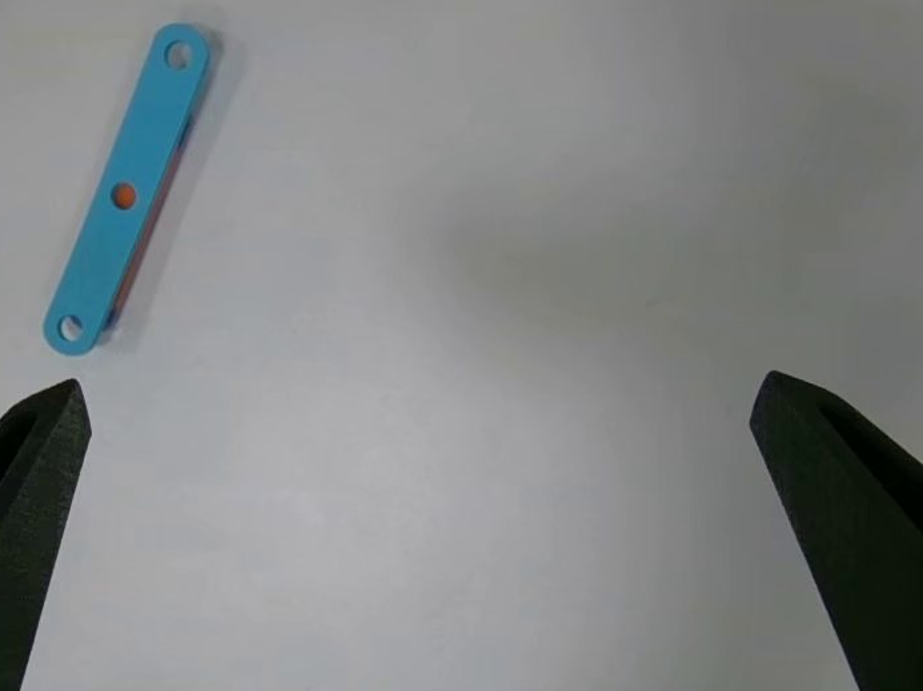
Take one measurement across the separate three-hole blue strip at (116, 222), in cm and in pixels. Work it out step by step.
Real span ≈ 11.9 cm
Edge pixels: (66, 353), (194, 26)
Span in the image = √((194 − 66)² + (353 − 26)²) = 351 px
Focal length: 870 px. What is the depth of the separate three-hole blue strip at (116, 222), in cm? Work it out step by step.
Depth = focal length × real span ÷ span in the image = 870 × 11.9 ÷ 351 = 29.5 cm
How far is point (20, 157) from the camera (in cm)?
31.7
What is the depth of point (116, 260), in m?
0.303
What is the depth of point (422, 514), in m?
0.312
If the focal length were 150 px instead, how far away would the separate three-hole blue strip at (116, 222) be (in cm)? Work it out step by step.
Depth = focal length × real span ÷ span in the image = 150 × 11.9 ÷ 351 = 5.1 cm
